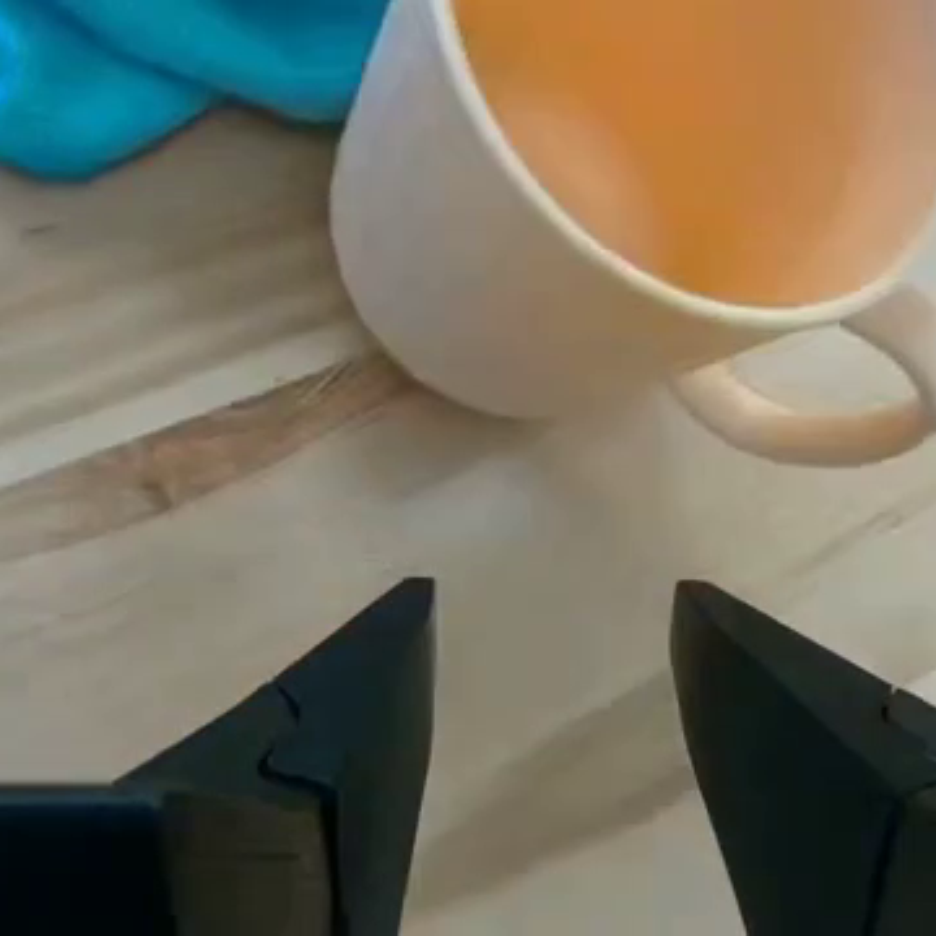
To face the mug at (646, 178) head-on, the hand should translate 2.3 centimetres right and 5.4 centimetres up.
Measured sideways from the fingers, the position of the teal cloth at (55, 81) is 9.2 centimetres left.
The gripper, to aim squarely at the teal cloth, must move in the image up.
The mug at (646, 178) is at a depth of 18.2 centimetres.
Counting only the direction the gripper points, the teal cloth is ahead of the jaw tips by 7.5 centimetres.
